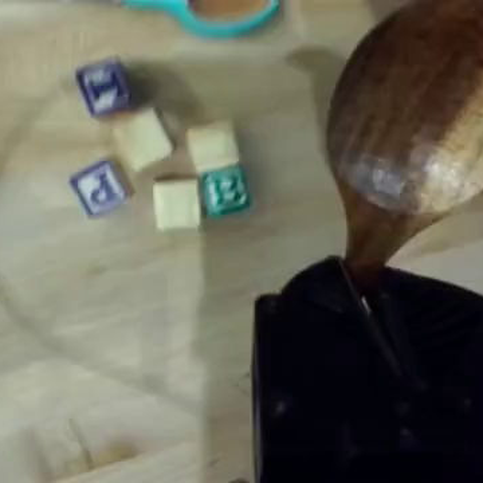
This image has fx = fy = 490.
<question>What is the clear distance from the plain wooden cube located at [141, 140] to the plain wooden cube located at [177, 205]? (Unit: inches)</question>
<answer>Roughly 0.5 in</answer>
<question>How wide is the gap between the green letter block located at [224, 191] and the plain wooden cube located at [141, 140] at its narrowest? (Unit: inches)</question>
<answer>Roughly 1.0 in</answer>
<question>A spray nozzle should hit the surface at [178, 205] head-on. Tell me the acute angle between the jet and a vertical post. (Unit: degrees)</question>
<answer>Roughly 3°</answer>
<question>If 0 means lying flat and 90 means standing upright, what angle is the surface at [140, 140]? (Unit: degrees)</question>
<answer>Roughly 3°</answer>
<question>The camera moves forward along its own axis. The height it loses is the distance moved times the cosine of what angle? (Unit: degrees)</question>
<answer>Roughly 11°</answer>
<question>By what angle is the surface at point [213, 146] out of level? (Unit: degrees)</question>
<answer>Roughly 2°</answer>
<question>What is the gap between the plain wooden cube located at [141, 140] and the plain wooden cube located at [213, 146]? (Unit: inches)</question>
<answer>Roughly 0.4 in</answer>
